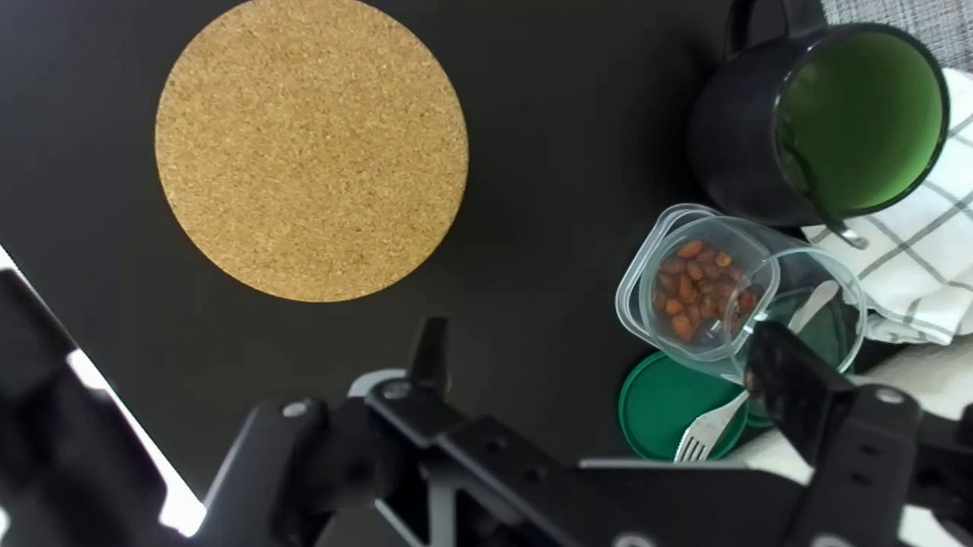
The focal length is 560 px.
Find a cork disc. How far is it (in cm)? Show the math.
Location: (312, 130)
Edges: (156, 150), (467, 150)
Size in the image = 467 - 156 = 311 px
Real size: about 18.6 cm
Distance from the camera = focal length * real size / size in the image = 560 * 18.6 / 311 = 33.5 cm
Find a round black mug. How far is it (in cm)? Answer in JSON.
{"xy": [819, 122], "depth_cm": 26.4}
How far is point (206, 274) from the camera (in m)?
0.355
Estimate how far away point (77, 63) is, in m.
0.330
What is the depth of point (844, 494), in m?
0.079
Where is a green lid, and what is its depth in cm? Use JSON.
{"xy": [667, 393], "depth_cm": 39.2}
